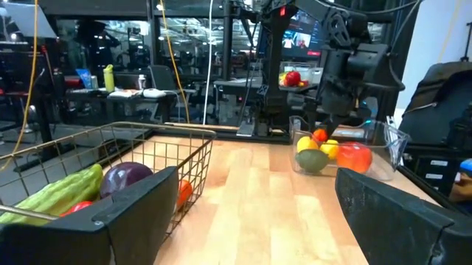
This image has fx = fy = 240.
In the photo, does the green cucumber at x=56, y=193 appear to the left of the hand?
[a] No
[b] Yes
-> b
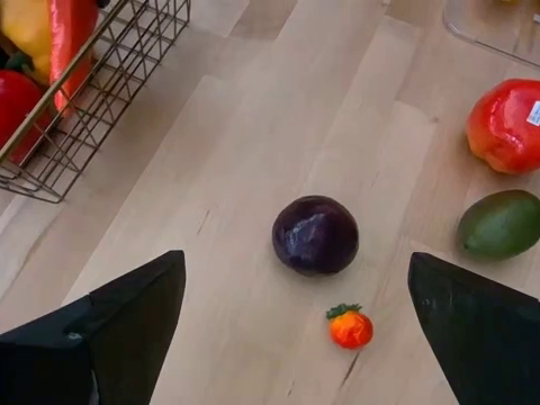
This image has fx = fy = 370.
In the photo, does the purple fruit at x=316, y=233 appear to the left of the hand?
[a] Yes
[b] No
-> b
